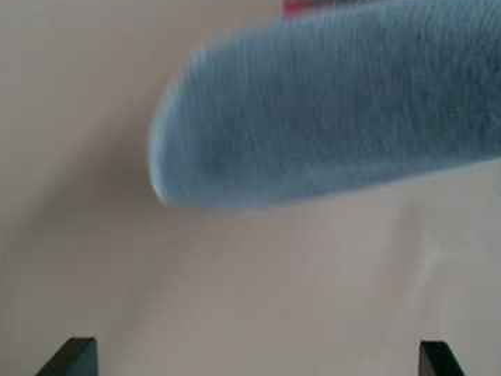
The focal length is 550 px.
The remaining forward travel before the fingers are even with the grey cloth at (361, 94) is 0.067 metres.
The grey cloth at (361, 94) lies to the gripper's right.
